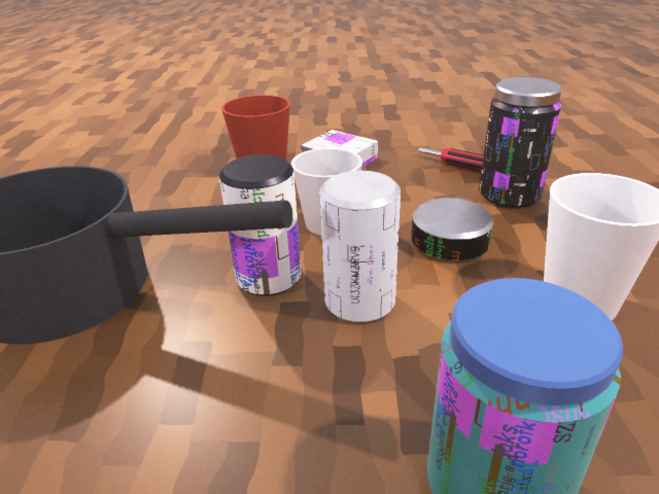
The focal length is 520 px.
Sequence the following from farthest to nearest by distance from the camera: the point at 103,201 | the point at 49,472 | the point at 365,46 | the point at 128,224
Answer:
the point at 365,46 > the point at 103,201 > the point at 128,224 > the point at 49,472

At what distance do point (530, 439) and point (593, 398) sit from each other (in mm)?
34

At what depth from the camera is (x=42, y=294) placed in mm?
432

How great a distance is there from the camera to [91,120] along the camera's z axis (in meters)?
0.955

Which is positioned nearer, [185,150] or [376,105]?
[185,150]

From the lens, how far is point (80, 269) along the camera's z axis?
0.440m

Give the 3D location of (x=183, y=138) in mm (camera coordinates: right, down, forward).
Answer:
(-243, -181, 864)

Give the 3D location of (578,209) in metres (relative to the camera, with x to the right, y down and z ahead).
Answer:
(0.225, -0.034, 0.469)

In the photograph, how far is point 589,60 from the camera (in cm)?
120.4

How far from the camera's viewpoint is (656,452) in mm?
347

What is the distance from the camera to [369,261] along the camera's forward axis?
0.425 metres

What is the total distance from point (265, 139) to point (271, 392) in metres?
0.376

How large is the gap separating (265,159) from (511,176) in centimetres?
30.2

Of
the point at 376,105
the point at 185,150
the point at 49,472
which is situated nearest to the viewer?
the point at 49,472

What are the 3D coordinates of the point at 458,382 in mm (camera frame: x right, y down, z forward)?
(63, 66, 254)

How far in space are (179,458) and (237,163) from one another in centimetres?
24.9

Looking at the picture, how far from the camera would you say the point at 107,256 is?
0.459 metres

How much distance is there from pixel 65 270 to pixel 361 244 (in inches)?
9.74

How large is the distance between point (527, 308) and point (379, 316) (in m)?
0.204

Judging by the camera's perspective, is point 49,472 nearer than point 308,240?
Yes

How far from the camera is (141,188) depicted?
2.326ft

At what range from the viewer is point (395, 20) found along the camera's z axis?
1714 millimetres

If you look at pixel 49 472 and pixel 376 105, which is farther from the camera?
pixel 376 105
